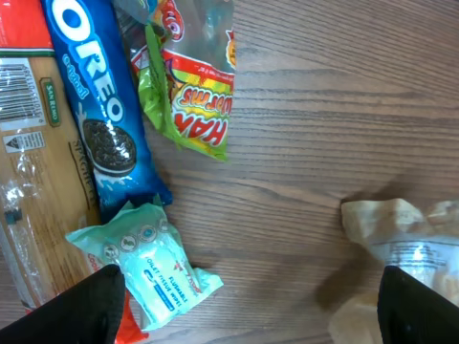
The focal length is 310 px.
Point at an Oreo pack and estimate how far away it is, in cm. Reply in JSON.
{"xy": [92, 61], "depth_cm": 21.8}
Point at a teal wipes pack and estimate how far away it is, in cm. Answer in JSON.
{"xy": [135, 243], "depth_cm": 23.7}
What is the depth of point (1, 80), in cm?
19.4
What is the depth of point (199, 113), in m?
0.230
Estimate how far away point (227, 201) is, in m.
0.301
